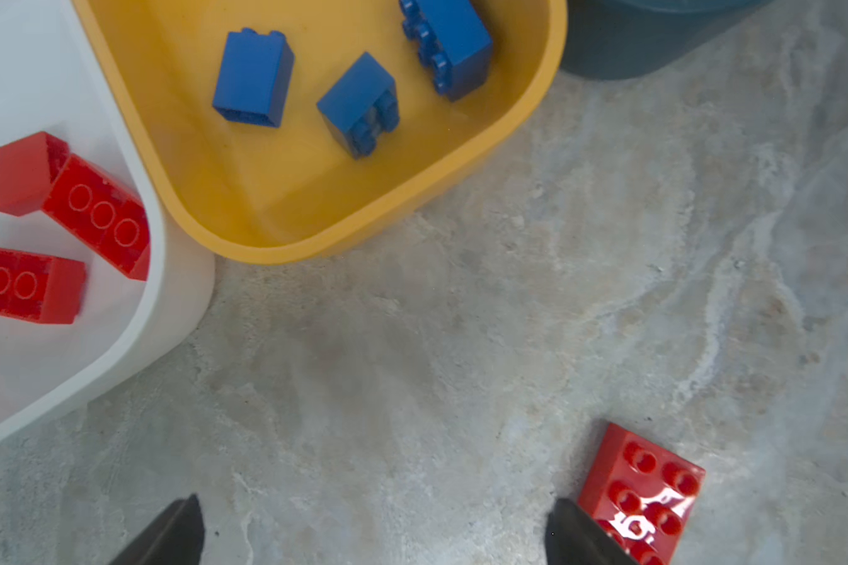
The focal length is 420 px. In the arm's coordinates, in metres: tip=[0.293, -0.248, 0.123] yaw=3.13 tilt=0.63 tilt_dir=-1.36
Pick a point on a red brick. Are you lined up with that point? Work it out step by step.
Red brick: at (642, 482)
Going straight down, the gripper lands at: (405, 430)
Error right in the picture: about 0.097 m
Error up in the picture: about -0.014 m
Picture right, in the arm's axes = (cos(yaw), sin(yaw)) = (cos(3.13), sin(3.13)) = (-1.000, 0.012)
Picture up, in the arm's axes = (-sin(yaw), cos(yaw)) = (-0.012, -1.000)
Move = error right * picture right + error up * picture up = 0.097 * (-1.000, 0.012) + (-0.014) * (-0.012, -1.000) = (-0.097, 0.015) m
Goal = tip + move = (0.293, -0.248) + (-0.097, 0.015) = (0.196, -0.233) m
Distance to move = sqrt((-0.097)^2 + 0.015^2) = 0.098 m
Lined up (within 0.02 m)? 0.098 >= 0.02, so no
